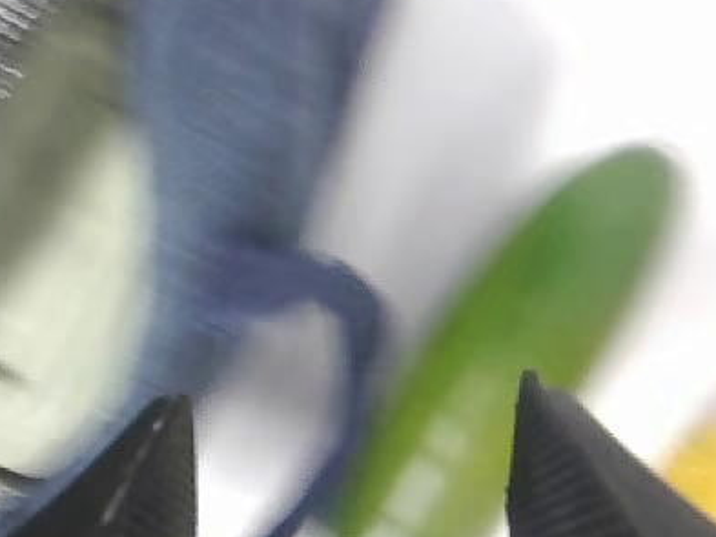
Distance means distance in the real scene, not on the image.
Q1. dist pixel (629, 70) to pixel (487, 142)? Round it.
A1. About 5 cm, straight-line.

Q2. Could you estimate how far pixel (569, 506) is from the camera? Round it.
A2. Maybe 10 cm.

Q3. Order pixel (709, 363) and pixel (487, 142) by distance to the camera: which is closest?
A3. It looks like pixel (709, 363) is nearer.

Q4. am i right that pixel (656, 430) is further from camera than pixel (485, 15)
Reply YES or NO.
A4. NO

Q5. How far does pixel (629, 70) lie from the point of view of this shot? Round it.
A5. That's 28 cm.

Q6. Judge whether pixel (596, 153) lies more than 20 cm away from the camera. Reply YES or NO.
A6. YES

